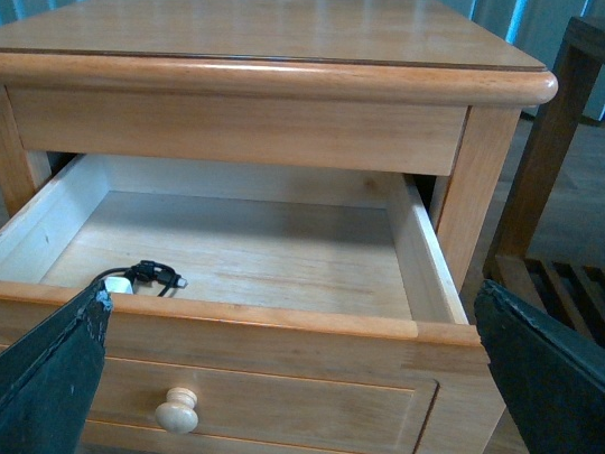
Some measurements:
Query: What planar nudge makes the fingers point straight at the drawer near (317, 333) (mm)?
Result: 28 millimetres right, 111 millimetres down.
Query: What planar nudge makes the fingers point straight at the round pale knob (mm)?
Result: 50 millimetres left, 171 millimetres down.
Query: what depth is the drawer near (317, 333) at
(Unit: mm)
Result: 232 millimetres.
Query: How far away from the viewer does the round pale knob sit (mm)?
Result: 256 millimetres.
